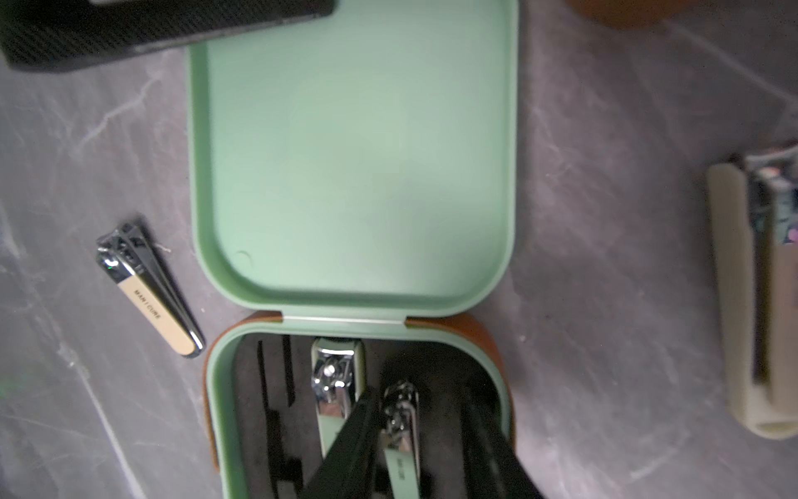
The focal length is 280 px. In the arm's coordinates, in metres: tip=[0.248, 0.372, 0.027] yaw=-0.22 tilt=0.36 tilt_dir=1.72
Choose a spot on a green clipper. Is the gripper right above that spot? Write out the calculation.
Green clipper: at (402, 458)
Where the gripper would land: (406, 395)
Gap right in the image ~ -0.002 m
Gap up in the image ~ -0.025 m
Image right, in the arm's axes = (cos(yaw), sin(yaw)) = (cos(-0.22), sin(-0.22)) = (0.976, -0.218)
Image up, in the arm's axes = (-sin(yaw), cos(yaw)) = (0.218, 0.976)
Move = gap right * image right + gap up * image up = -0.002 * (0.976, -0.218) + (-0.025) * (0.218, 0.976) = (-0.007, -0.024) m
New position = tip + move = (0.248, 0.372) + (-0.007, -0.024) = (0.241, 0.348) m
Length of the move = sqrt((-0.007)**2 + (-0.024)**2) = 0.025 m
Lined up (within 0.02 m)? 0.025 >= 0.02, so no
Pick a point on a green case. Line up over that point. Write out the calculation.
Green case: at (354, 150)
Where the gripper would land: (406, 395)
Gap right in the image ~ -0.018 m
Gap up in the image ~ 0.080 m
Image right, in the arm's axes = (cos(yaw), sin(yaw)) = (cos(-0.22), sin(-0.22)) = (0.976, -0.218)
Image up, in the arm's axes = (-sin(yaw), cos(yaw)) = (0.218, 0.976)
Move = gap right * image right + gap up * image up = -0.018 * (0.976, -0.218) + 0.080 * (0.218, 0.976) = (0.000, 0.082) m
New position = tip + move = (0.248, 0.372) + (0.000, 0.082) = (0.248, 0.454) m
Length of the move = sqrt(0.000**2 + 0.082**2) = 0.082 m
Lined up already (within 0.02 m)? 0.082 >= 0.02, so no
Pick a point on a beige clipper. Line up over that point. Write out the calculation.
Beige clipper: at (146, 304)
Where the gripper would land: (406, 395)
Gap right in the image ~ -0.108 m
Gap up in the image ~ 0.025 m
Image right, in the arm's axes = (cos(yaw), sin(yaw)) = (cos(-0.22), sin(-0.22)) = (0.976, -0.218)
Image up, in the arm's axes = (-sin(yaw), cos(yaw)) = (0.218, 0.976)
Move = gap right * image right + gap up * image up = -0.108 * (0.976, -0.218) + 0.025 * (0.218, 0.976) = (-0.100, 0.048) m
New position = tip + move = (0.248, 0.372) + (-0.100, 0.048) = (0.148, 0.420) m
Length of the move = sqrt((-0.100)**2 + 0.048**2) = 0.111 m
Lined up already (within 0.02 m)? 0.111 >= 0.02, so no
